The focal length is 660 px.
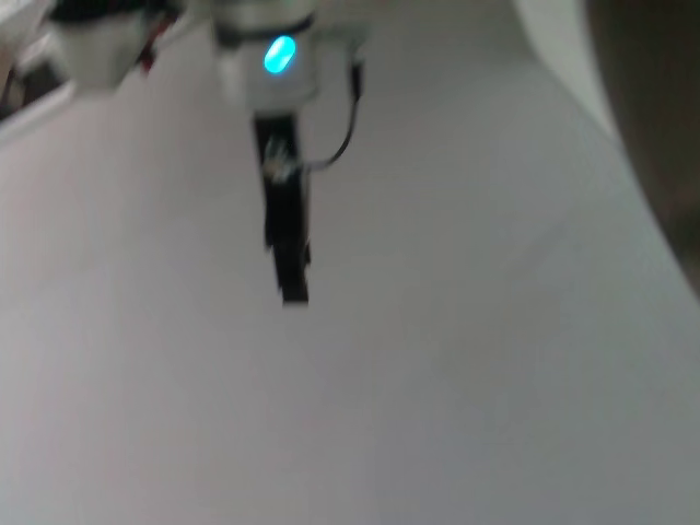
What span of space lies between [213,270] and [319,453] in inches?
6.87

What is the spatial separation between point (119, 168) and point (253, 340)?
0.684 ft

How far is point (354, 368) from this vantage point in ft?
1.652

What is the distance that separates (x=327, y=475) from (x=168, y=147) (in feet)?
1.040

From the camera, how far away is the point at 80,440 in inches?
20.91

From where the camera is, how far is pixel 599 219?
1.642 ft

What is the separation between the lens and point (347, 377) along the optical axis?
0.502m

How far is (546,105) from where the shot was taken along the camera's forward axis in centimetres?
53.6

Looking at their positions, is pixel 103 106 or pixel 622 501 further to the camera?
pixel 103 106

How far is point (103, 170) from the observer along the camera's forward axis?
0.605 metres

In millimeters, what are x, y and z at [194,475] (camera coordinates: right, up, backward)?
(-111, -157, -502)

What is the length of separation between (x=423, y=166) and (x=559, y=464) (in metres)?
0.247

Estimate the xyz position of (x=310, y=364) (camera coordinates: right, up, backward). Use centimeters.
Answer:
(-2.5, -7.7, -51.2)

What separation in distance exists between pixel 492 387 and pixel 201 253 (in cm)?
26.0

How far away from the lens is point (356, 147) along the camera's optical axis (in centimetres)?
56.2

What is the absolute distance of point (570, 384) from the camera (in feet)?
1.543

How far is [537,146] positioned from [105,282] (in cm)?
37.5

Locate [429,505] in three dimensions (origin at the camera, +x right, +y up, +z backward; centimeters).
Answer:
(6.0, -16.6, -46.2)

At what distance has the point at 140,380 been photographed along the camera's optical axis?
1.763 ft
